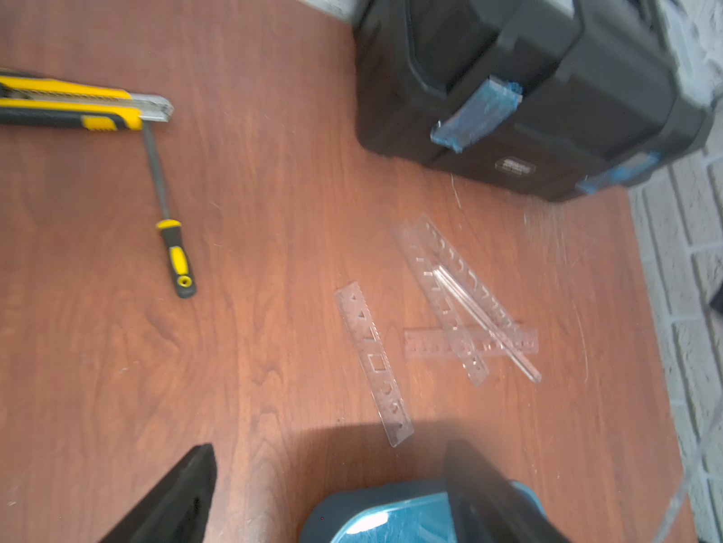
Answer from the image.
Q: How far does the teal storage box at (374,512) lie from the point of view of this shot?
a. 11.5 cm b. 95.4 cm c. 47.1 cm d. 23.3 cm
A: d.
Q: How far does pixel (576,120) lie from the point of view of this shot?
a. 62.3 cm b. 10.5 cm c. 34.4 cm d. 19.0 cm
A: c.
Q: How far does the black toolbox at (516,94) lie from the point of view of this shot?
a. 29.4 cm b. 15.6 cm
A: a.
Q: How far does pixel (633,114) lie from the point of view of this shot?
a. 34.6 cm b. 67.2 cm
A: a.
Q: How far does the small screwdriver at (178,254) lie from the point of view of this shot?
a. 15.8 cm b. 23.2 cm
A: b.
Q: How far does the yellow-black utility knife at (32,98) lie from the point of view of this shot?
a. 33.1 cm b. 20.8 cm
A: b.
